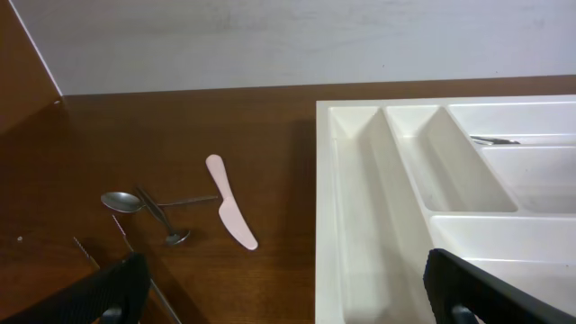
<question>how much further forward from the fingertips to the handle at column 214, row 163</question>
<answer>About 29.0 cm</answer>
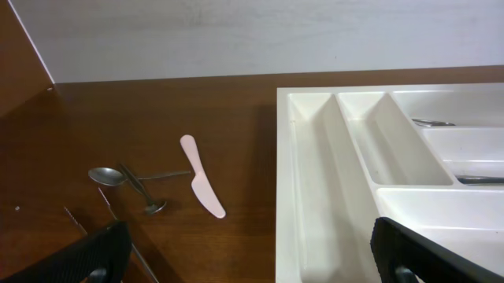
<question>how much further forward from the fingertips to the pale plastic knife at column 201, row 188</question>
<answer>About 19.4 cm</answer>
